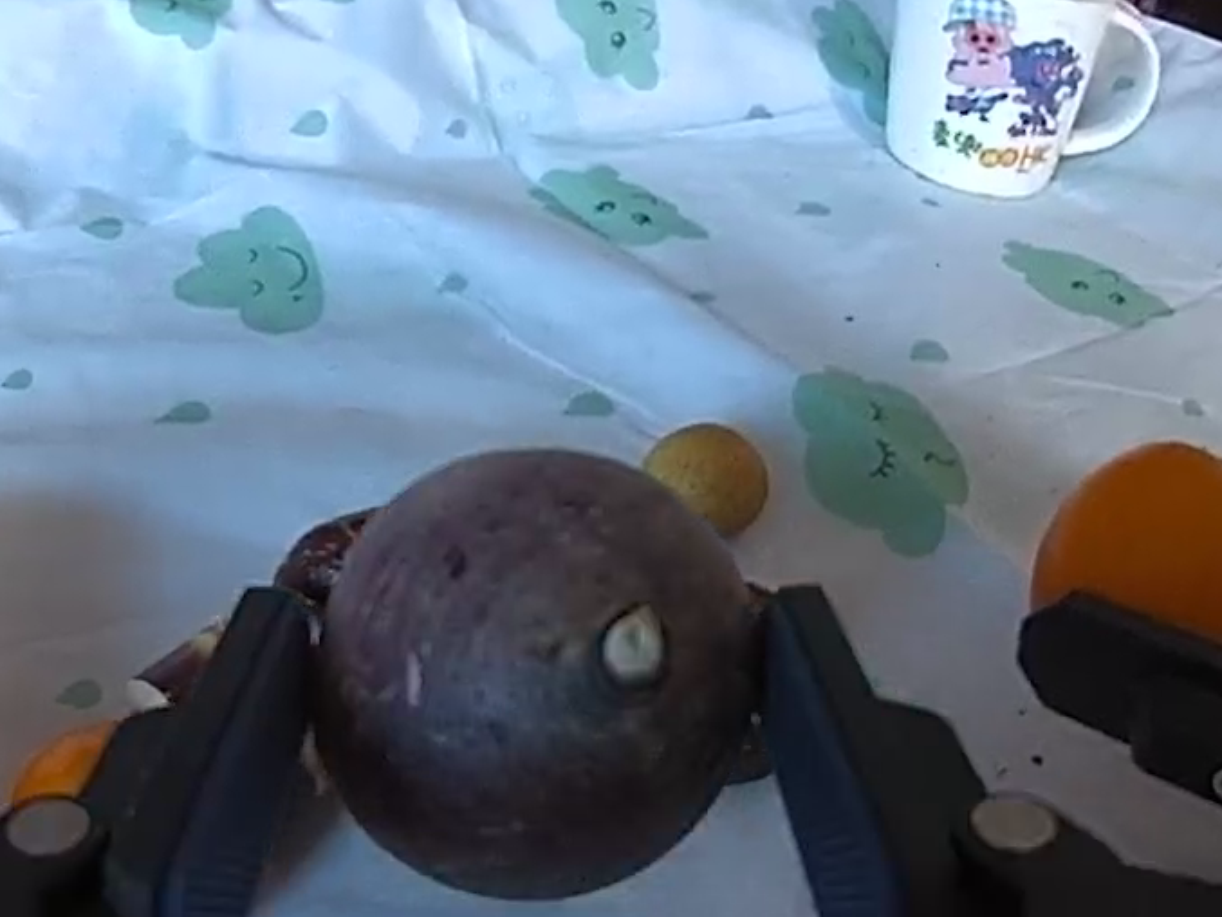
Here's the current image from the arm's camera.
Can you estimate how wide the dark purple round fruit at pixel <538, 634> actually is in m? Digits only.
0.04
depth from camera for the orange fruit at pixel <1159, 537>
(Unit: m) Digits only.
0.14
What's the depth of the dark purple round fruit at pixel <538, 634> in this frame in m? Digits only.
0.10
